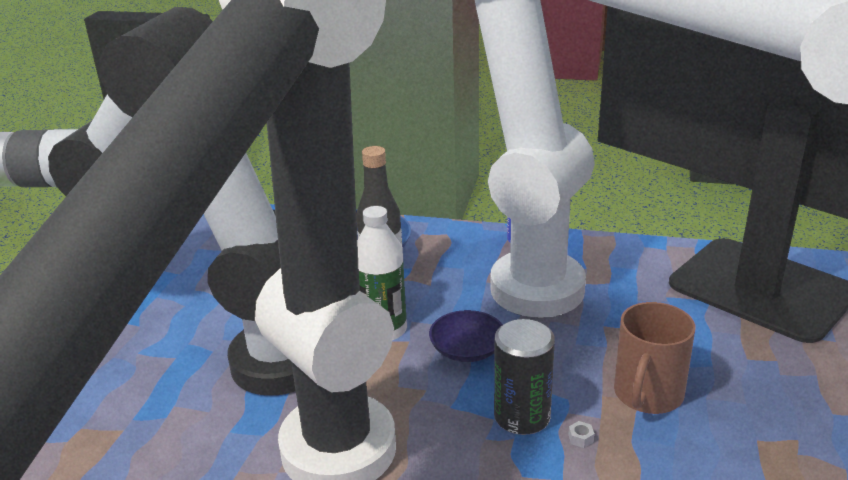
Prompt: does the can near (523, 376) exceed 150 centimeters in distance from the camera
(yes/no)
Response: no

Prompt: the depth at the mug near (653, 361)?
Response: 95.9 centimeters

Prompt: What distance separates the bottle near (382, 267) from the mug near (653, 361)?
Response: 34.8 centimeters

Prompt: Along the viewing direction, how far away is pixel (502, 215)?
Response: 281.7 centimeters

